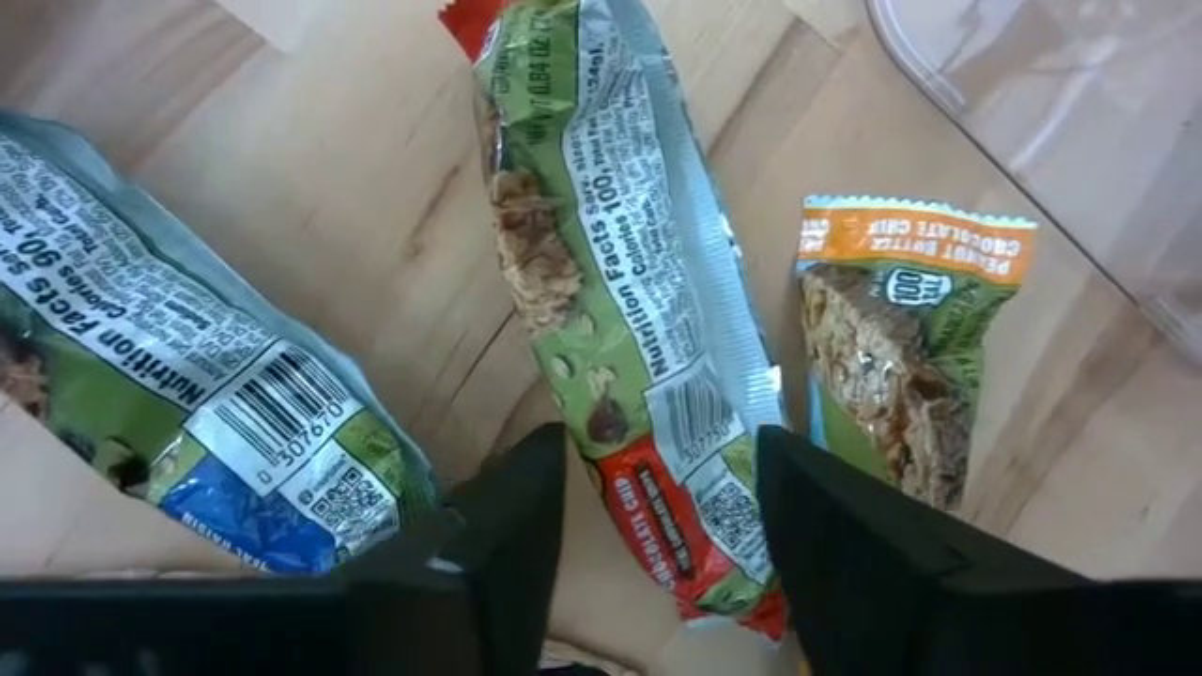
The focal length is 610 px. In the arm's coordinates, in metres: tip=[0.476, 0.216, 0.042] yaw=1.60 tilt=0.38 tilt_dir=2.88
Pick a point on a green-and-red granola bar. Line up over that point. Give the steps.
Green-and-red granola bar: pixel (630, 322)
Where the gripper would land: (662, 450)
Offset right in the image: about -0.007 m
Offset up in the image: about 0.022 m
Image right, in the arm's axes = (cos(yaw), sin(yaw)) = (cos(1.60), sin(1.60)) = (-0.029, 1.000)
Image up, in the arm's axes = (-sin(yaw), cos(yaw)) = (-1.000, -0.029)
Move = offset right * image right + offset up * image up = -0.007 * (-0.029, 1.000) + 0.022 * (-1.000, -0.029) = (-0.022, -0.008) m
New position = tip + move = (0.476, 0.216) + (-0.022, -0.008) = (0.454, 0.208) m
Distance to move = sqrt((-0.022)^2 + (-0.008)^2) = 0.023 m
Lined up before moving (within 0.02 m)? 0.023 >= 0.02, so no
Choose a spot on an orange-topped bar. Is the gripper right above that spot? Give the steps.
Orange-topped bar: pixel (902, 348)
Where the gripper would land: (662, 450)
Offset right in the image: about 0.045 m
Offset up in the image: about 0.018 m
Image right, in the arm's axes = (cos(yaw), sin(yaw)) = (cos(1.60), sin(1.60)) = (-0.029, 1.000)
Image up, in the arm's axes = (-sin(yaw), cos(yaw)) = (-1.000, -0.029)
Move = offset right * image right + offset up * image up = 0.045 * (-0.029, 1.000) + 0.018 * (-1.000, -0.029) = (-0.019, 0.044) m
New position = tip + move = (0.476, 0.216) + (-0.019, 0.044) = (0.457, 0.260) m
Distance to move = sqrt((-0.019)^2 + 0.044^2) = 0.048 m
Lined up (within 0.02 m)? 0.048 >= 0.02, so no
